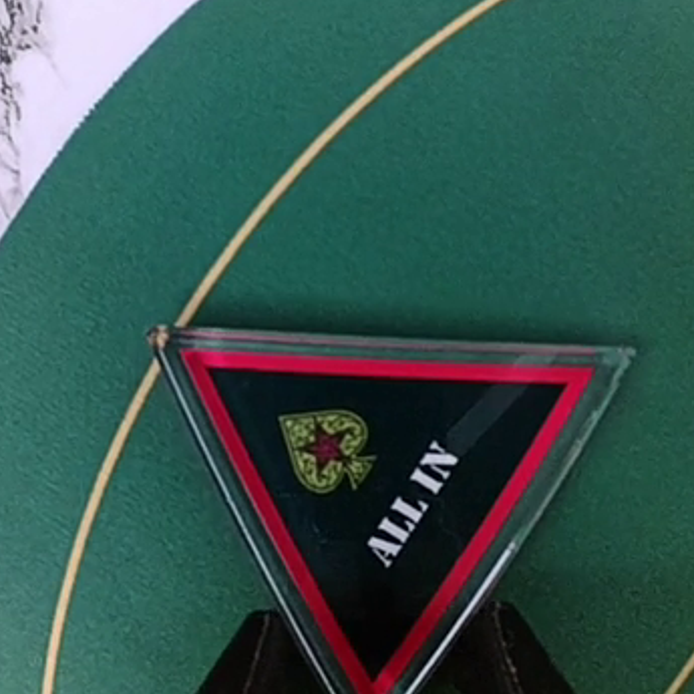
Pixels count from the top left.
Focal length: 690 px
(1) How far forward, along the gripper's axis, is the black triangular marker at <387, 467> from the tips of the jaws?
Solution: 1.4 centimeters
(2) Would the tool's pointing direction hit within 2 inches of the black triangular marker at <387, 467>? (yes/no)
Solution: yes
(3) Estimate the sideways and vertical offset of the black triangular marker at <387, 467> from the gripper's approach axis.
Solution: right: 0.1 centimeters, up: 2.3 centimeters
